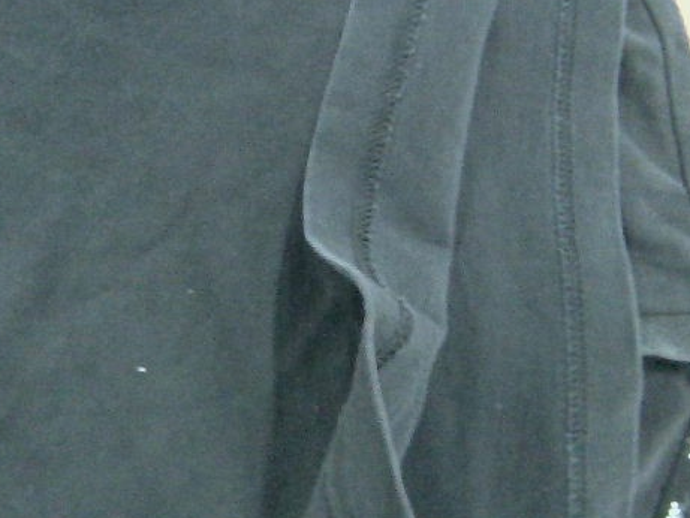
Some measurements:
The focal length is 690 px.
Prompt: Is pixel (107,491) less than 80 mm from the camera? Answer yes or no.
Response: No.

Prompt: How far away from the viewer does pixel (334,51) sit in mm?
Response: 206 mm.

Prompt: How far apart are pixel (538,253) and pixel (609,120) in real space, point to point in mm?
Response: 47 mm.

